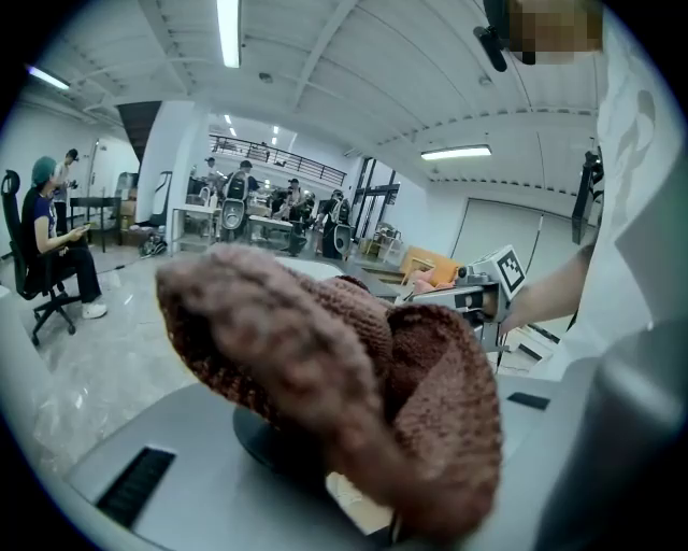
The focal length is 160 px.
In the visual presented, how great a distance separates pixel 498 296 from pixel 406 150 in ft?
12.290

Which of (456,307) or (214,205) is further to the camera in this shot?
(214,205)

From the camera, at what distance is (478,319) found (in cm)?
21.7

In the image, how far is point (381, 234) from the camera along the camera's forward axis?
4.747 metres

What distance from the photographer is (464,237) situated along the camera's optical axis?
10.929 feet

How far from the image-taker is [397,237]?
4.654 m

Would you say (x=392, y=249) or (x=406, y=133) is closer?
(x=406, y=133)

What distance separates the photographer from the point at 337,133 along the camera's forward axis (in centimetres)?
258.2

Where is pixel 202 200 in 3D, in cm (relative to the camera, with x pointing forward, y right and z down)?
(208.7, -246.3, -125.7)

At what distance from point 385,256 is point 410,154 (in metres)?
2.703

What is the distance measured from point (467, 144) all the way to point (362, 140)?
1973 mm

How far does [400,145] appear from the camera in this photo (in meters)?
2.637

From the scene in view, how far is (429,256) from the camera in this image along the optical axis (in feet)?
11.836

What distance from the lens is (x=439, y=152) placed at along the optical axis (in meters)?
1.976

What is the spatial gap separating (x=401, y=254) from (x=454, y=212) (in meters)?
1.768

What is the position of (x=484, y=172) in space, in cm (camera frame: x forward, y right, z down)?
(239.7, 277.6, -206.9)

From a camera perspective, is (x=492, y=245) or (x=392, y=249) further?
(x=392, y=249)
